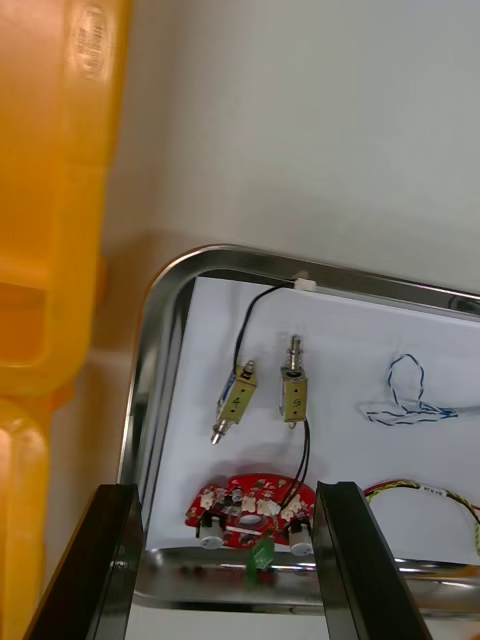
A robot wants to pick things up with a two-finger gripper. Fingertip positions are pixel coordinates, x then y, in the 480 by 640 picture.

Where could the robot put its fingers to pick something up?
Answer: [[270, 340], [307, 431]]

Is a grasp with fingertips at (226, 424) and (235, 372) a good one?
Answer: No

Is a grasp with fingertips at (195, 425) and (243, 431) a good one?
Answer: Yes

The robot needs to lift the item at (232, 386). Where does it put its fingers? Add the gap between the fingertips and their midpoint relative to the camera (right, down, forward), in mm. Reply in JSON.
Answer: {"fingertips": [[202, 391], [261, 401]], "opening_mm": 37, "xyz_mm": [1, 52, 238]}

